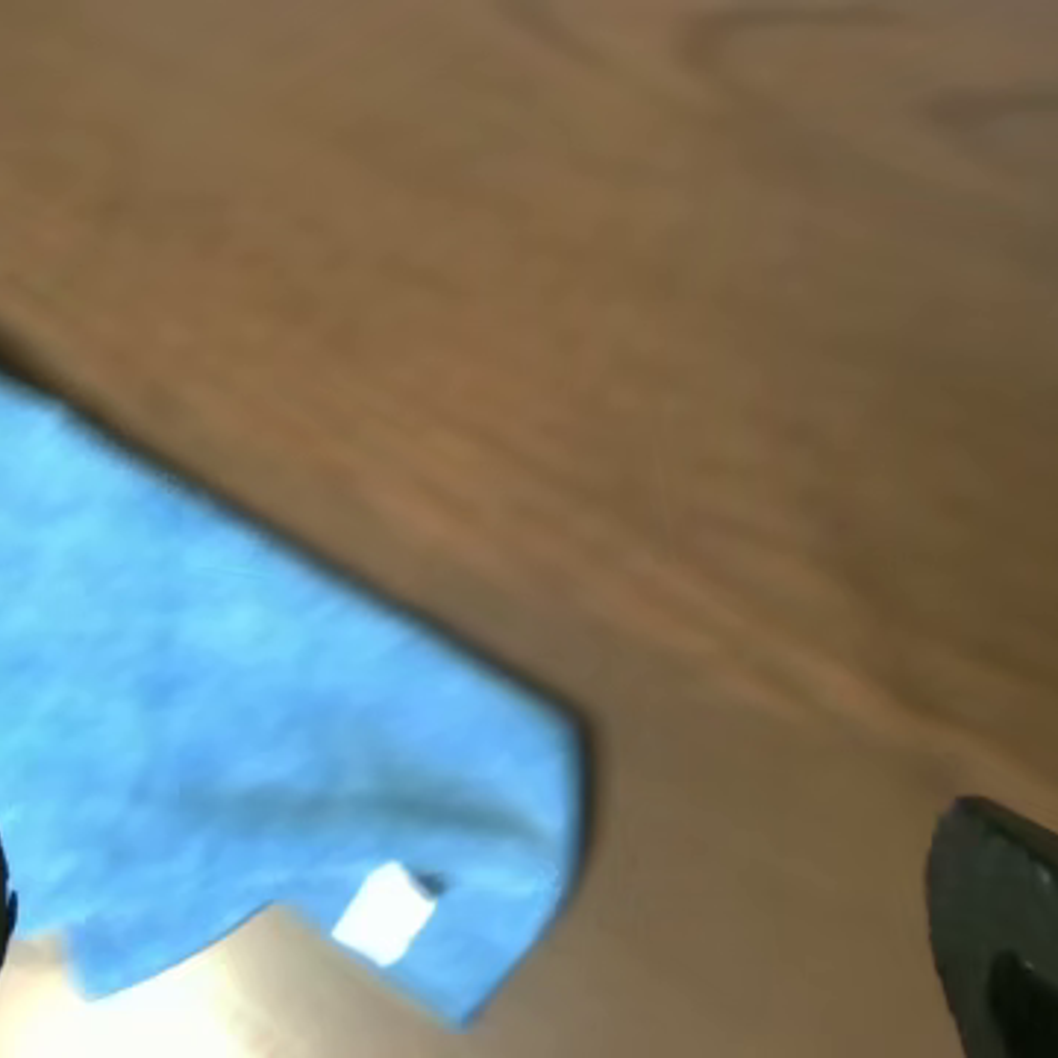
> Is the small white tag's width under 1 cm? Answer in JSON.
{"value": false}
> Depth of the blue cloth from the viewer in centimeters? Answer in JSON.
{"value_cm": 35.7}
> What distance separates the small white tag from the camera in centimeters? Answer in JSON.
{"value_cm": 31.9}
